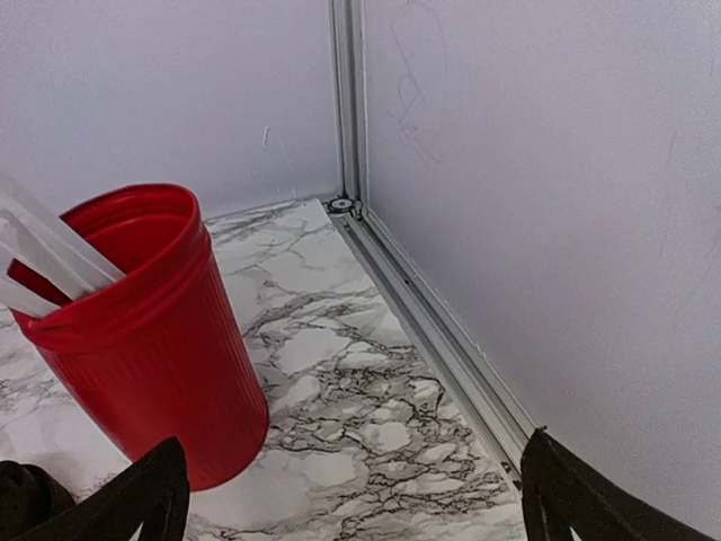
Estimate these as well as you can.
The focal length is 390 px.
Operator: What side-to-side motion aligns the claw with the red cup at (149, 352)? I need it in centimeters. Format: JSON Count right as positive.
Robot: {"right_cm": -8.0}
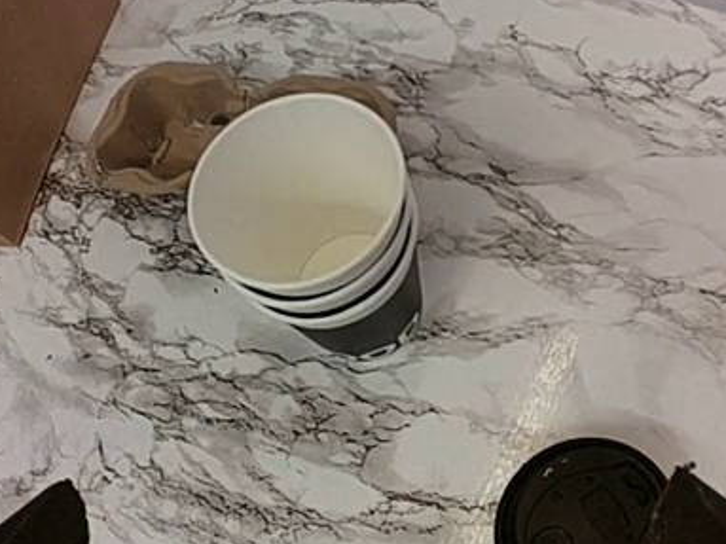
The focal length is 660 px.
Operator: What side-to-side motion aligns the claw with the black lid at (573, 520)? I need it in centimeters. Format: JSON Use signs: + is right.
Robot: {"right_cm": 9.3}
